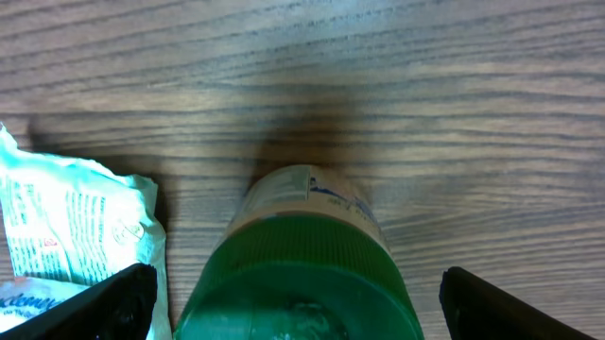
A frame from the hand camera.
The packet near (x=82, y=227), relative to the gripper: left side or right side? Left, that's it.
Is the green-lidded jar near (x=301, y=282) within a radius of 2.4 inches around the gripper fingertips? yes
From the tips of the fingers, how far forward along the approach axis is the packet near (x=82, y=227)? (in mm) Something like 37 millimetres.
